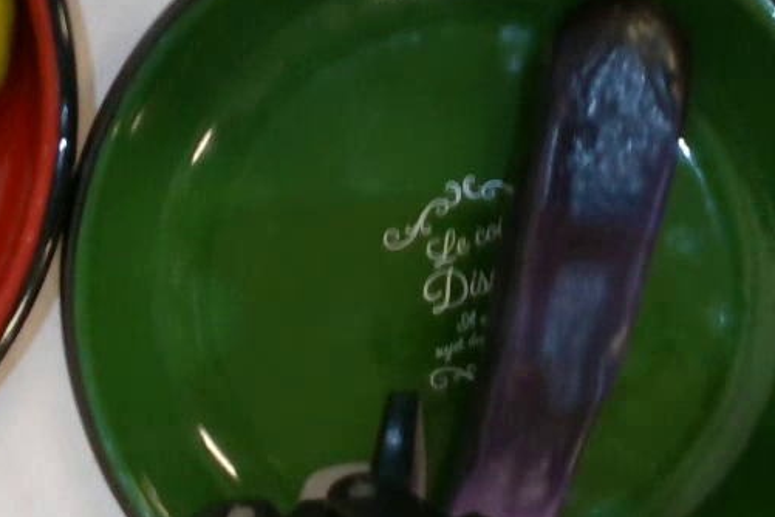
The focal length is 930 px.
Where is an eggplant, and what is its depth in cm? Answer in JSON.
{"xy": [583, 268], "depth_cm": 25.2}
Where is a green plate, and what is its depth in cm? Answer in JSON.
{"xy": [268, 268], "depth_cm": 28.1}
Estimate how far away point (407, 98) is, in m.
0.280
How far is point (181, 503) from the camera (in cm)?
26.8
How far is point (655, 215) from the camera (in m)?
0.253
